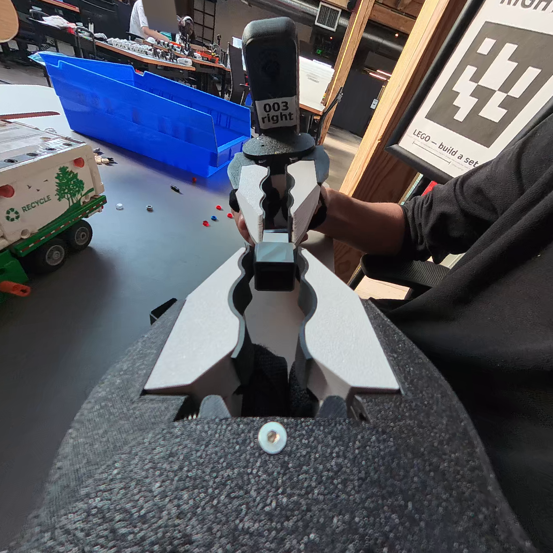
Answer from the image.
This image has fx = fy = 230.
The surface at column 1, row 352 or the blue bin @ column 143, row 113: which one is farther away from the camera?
The blue bin @ column 143, row 113.
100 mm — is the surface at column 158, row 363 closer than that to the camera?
yes
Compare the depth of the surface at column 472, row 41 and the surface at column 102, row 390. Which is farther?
The surface at column 472, row 41, by depth.
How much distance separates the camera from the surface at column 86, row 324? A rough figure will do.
Its depth is about 176 mm.
